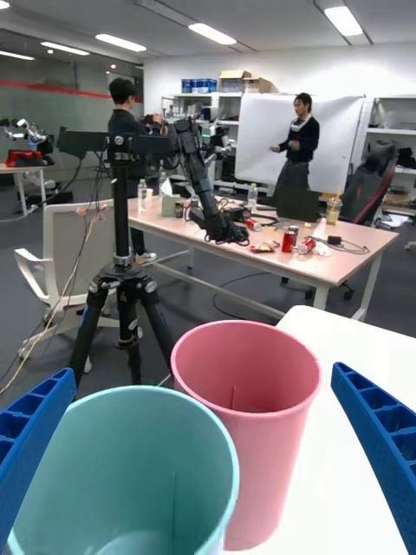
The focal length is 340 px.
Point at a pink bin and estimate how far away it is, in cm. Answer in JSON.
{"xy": [264, 390], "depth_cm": 45.5}
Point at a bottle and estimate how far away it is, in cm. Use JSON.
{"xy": [253, 195], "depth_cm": 243.6}
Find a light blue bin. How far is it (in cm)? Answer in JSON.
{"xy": [121, 471], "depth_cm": 33.5}
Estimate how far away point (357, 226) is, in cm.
225.7
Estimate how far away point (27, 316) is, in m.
2.440
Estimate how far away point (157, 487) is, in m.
0.344
